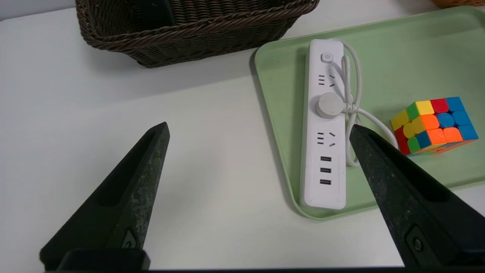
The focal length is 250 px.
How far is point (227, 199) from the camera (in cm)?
31.4
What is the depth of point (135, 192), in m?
0.08
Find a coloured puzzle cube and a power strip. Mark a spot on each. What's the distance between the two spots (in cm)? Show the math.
Coloured puzzle cube: at (433, 128), depth ≈ 27.7 cm
Power strip: at (322, 183), depth ≈ 28.5 cm
Difference in the image plane ≈ 14.1 cm
Depth difference = 28.5 − 27.7 = 0.8 cm
Total distance = √(difference in the image plane² + depth difference²) = √(14.1² + 0.8²) = 14.1 cm
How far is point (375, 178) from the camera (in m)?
0.10
